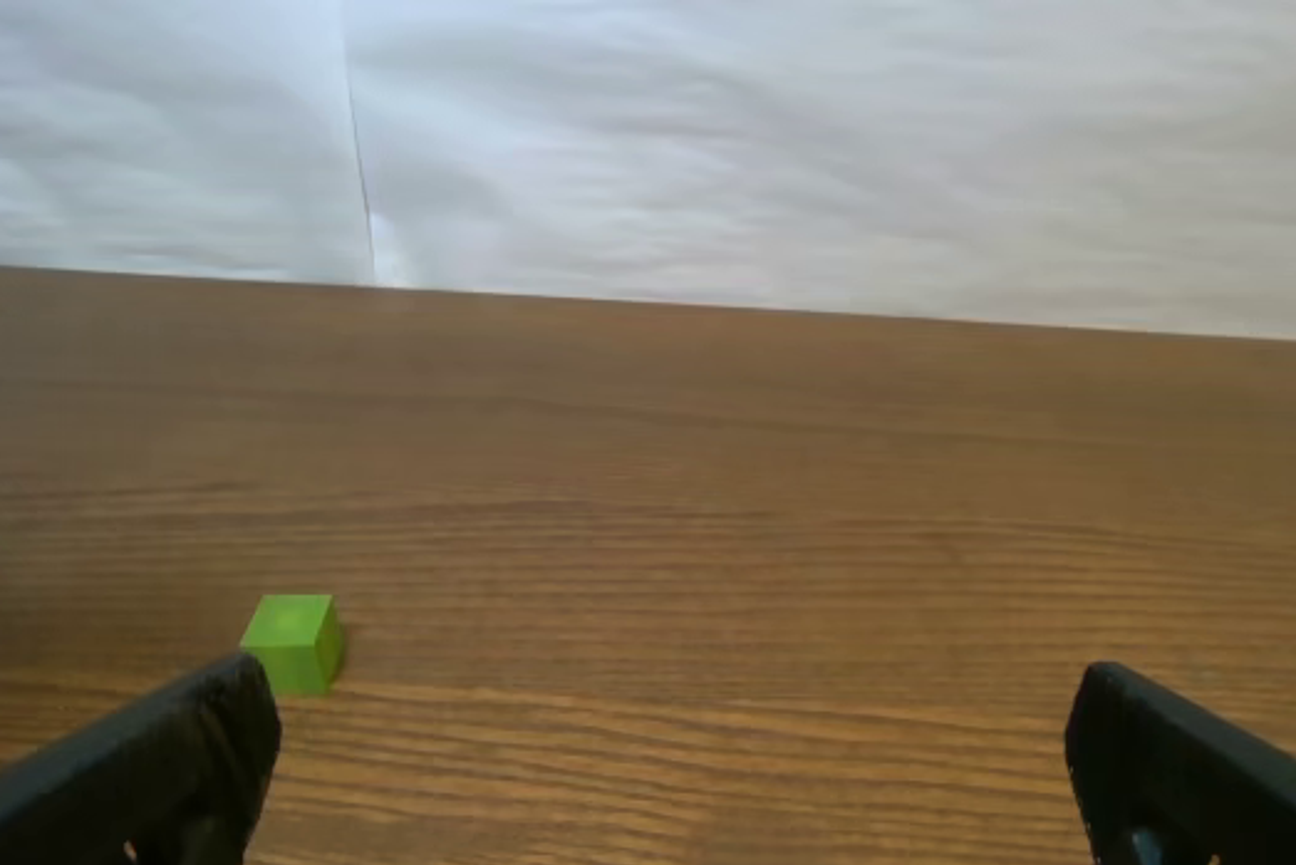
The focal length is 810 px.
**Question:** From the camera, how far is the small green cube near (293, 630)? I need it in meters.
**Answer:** about 0.294 m

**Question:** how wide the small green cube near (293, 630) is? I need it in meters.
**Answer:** about 0.036 m

